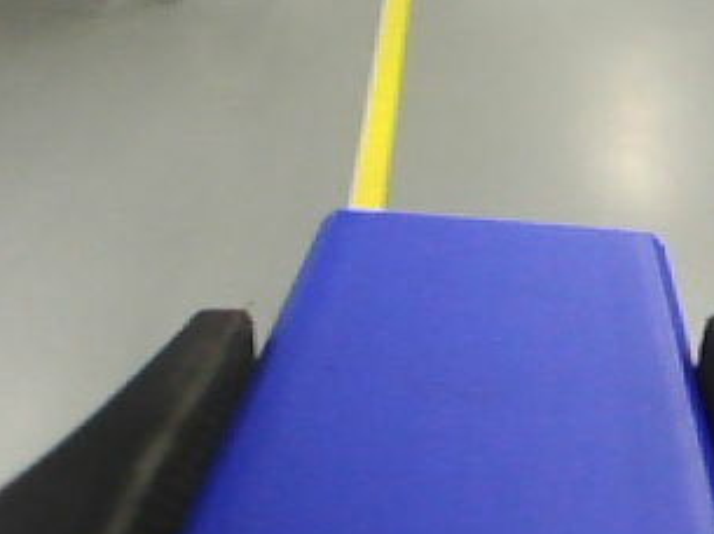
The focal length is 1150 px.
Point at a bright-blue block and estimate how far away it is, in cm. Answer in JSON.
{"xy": [464, 504], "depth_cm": 9.2}
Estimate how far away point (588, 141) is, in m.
2.01
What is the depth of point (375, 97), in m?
2.17
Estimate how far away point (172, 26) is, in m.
2.46
